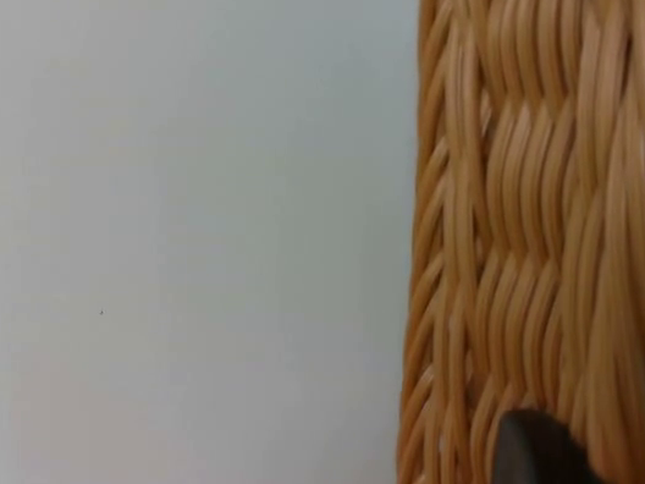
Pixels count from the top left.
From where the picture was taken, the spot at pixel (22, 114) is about 21.4 centimeters away.
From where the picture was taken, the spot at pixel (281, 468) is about 25.7 centimeters away.
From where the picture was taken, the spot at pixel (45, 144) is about 21.7 centimeters away.
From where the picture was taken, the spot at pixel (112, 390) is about 22.7 centimeters away.
